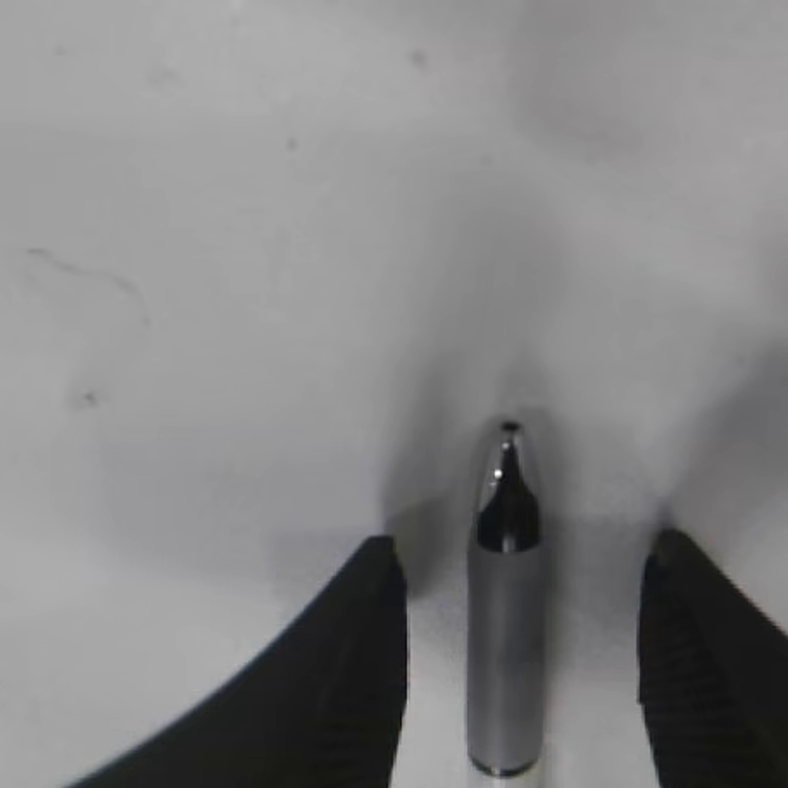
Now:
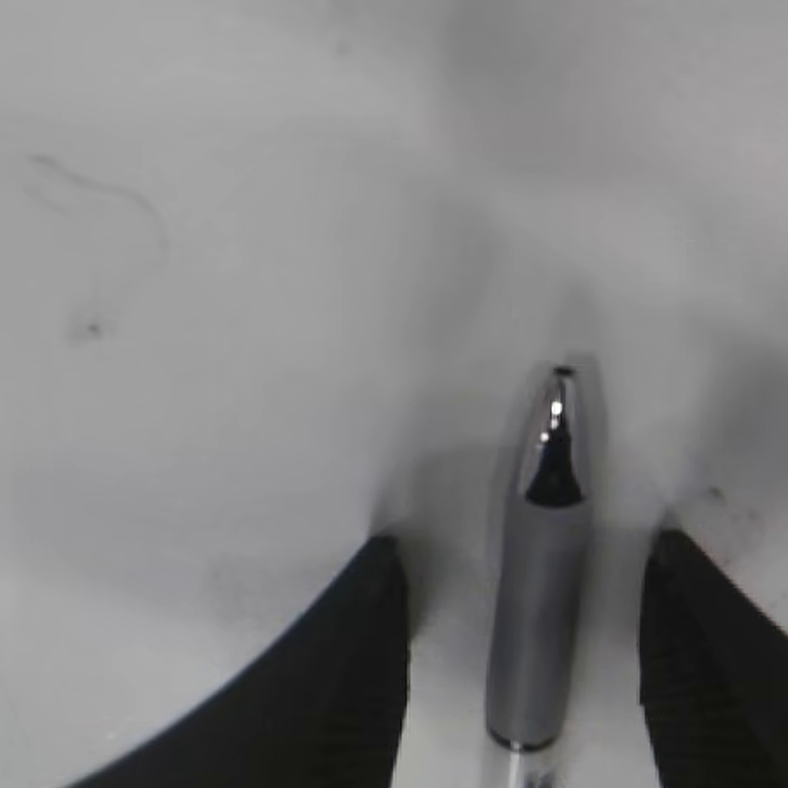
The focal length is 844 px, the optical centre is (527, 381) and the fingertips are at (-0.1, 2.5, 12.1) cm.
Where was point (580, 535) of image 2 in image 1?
[539, 573]
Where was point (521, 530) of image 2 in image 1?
[480, 569]
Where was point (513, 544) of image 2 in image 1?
[475, 580]
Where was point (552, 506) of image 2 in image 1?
[505, 551]
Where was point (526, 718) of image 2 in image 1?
[503, 745]
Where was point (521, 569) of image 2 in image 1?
[485, 605]
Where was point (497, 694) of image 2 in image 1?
[475, 723]
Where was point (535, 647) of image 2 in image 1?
[505, 679]
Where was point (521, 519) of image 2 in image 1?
[478, 559]
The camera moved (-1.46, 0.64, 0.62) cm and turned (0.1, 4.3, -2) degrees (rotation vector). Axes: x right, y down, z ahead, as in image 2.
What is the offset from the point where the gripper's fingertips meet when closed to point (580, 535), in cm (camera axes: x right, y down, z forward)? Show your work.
In image 1: (539, 573)
Lens distortion: small
With the camera's turn undone = (539, 573) rotated by (-0.1, -4.3, 2) degrees = (469, 574)
Shift in x = 469 - 580 = -111 px
Pixels from centre = 469 - 527 = -58 px
Depth = (focal length * move right - pixels from centre * move ahead) / shift = (844 * (-1.46) - (-58) * 0.62) / (-111) = (-1232.24 - (-35.96)) / (-111) = -1196.28 / (-111) = 10.8 cm
Right of the camera = (x - centre x) * depth / focal length = (580 - 527) * 10.8 / 844 = 0.7 cm
Down from the camera = (y - centre y) * depth / focal length = (535 - 381) * 10.8 / 844 = 2.0 cm
Offset = (right, down, depth) - fingertips = (0.7, 2.0, 10.8) - (-0.1, 2.5, 12.1) = (0.8, -0.5, -1.3) cm
Between the fingers? maybe
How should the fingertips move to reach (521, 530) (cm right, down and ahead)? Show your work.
In image 1: (480, 569)
Lens distortion: small
With the camera's turn undone = (480, 569) rotated by (-0.1, -4.3, 2) degrees = (409, 569)
Shift in x = 409 - 521 = -112 px
Pixels from centre = 409 - 527 = -118 px
Depth = (focal length * move right - pixels from centre * move ahead) / shift = (844 * (-1.46) - (-118) * 0.62) / (-112) = (-1232.24 - (-73.16)) / (-112) = -1159.08 / (-112) = 10.3 cm
Right of the camera = (x - centre x) * depth / focal length = (521 - 527) * 10.3 / 844 = -0.1 cm
Down from the camera = (y - centre y) * depth / focal length = (530 - 381) * 10.3 / 844 = 1.8 cm
Offset = (right, down, depth) - fingertips = (-0.1, 1.8, 10.3) - (-0.1, 2.5, 12.1) = (0.0, -0.7, -1.8) cm
Between the fingers? maybe
